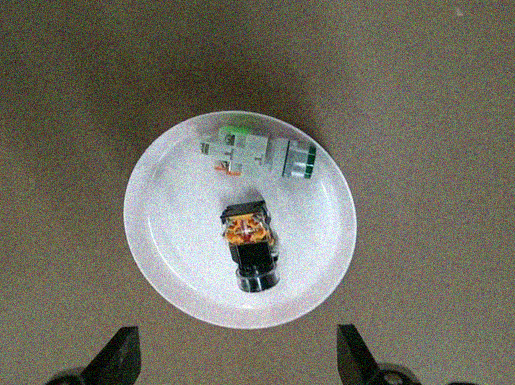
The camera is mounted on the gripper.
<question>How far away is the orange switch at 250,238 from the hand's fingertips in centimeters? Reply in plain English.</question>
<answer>The separation between the fingertips and the orange switch at 250,238 measures 9.7 centimetres.</answer>
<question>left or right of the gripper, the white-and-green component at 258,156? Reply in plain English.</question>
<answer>To reach the white-and-green component at 258,156, the hand has to go right.</answer>
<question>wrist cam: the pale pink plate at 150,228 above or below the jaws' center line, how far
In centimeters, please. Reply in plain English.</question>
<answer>To line the gripper up with the pale pink plate at 150,228 in its own frame, it must move 2.9 centimetres up.</answer>
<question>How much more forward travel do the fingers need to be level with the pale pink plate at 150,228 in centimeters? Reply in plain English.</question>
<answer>Along where the gripper points, the separation between its tips and the pale pink plate at 150,228 is 12.6 centimetres.</answer>
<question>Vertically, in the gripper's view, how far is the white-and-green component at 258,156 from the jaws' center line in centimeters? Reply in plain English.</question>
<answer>Measured in the wrist cam image, the white-and-green component at 258,156's vertical distance from the end effector's aim line is 8.7 centimetres up.</answer>
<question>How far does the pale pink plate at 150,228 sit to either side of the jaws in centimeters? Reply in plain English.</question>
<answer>I need to move sideways to line up with the pale pink plate at 150,228, and the move is 8.1 centimetres to the left.</answer>
